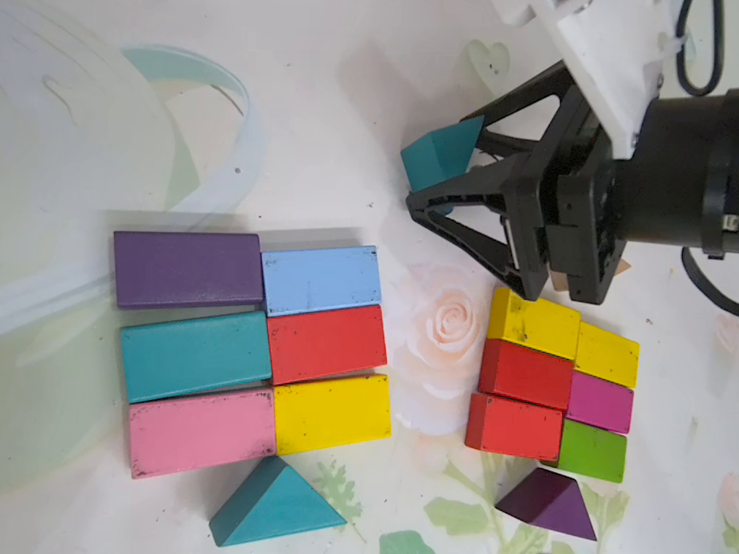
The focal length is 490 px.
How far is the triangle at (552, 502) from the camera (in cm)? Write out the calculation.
True size ~ 3.2 cm
Edge pixels: (544, 528), (562, 474)
Size in pixels = sqrt((562 - 544)**2 + (528 - 474)**2) = 57 px
Distance from the camera = focal length * true size / size in pixels = 490 * 3.2 / 57 = 27.5 cm
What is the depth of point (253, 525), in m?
0.21
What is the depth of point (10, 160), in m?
0.20
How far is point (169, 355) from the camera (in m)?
0.21
